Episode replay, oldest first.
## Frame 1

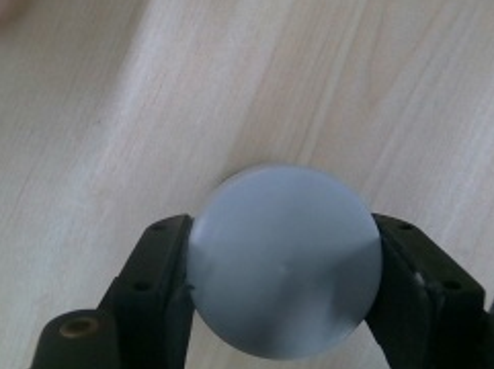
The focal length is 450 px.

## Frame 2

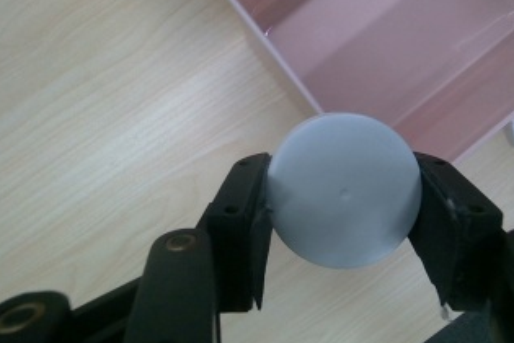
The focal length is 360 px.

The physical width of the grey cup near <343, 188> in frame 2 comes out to four centimetres.
